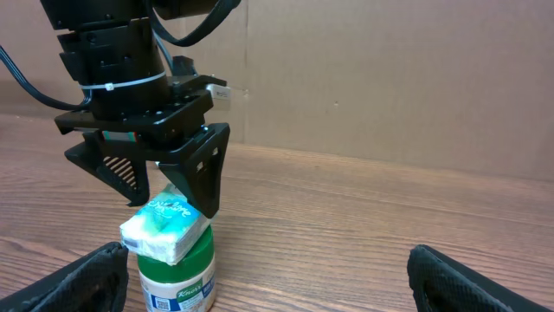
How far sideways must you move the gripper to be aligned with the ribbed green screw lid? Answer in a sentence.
The left-right offset of the ribbed green screw lid with respect to the end effector is 8.8 cm left.
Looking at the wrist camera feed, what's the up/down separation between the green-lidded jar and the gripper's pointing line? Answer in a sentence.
In the wrist camera image, the vertical offset of the green-lidded jar from the gripper's pointing line is 11.9 cm down.
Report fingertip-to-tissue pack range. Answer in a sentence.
From the end effector fingertips to the tissue pack it is 14.5 cm.
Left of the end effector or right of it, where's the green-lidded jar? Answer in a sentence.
The side of the gripper that the green-lidded jar is on is the left.
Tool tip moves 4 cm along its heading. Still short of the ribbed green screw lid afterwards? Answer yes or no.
yes
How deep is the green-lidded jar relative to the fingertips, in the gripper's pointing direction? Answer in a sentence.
Along where the gripper points, the separation between its tips and the green-lidded jar is 9.0 cm.
